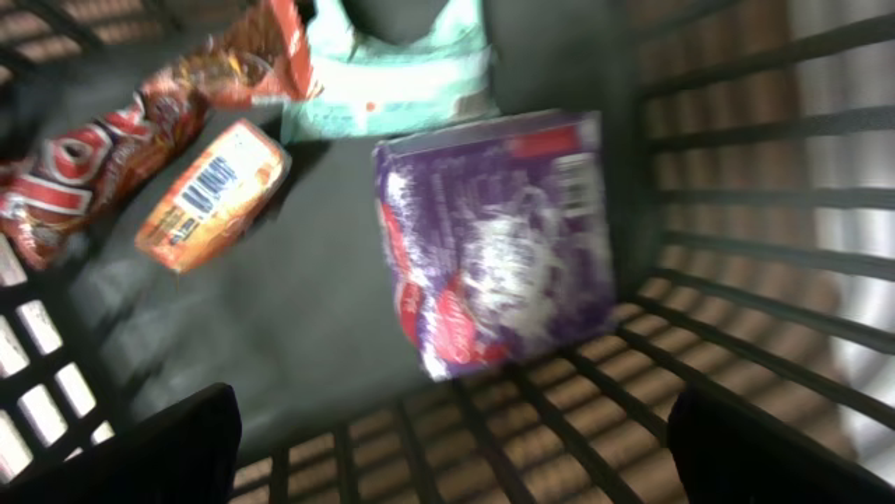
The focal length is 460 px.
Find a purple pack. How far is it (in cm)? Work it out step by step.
Location: (498, 240)
Opposite edges: (482, 121), (517, 359)
Span in the image = sqrt((517 - 482)^2 + (359 - 121)^2) = 241 px
True span ≈ 12.8 cm
Distance from the camera = focal length * true span / span in the image = 460 * 12.8 / 241 = 24.4 cm
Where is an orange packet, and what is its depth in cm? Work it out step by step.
Location: (211, 196)
Opposite edges: (158, 259), (272, 139)
Span in the image = sqrt((272 - 158)^2 + (259 - 139)^2) = 166 px
True span ≈ 7.4 cm
Distance from the camera = focal length * true span / span in the image = 460 * 7.4 / 166 = 20.5 cm
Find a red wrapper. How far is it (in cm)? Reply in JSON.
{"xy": [183, 97], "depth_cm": 20.7}
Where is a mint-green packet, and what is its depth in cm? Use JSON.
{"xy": [399, 77], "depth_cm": 22.9}
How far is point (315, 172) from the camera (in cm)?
26.3
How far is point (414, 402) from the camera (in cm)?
27.6
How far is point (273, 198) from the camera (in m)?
0.259
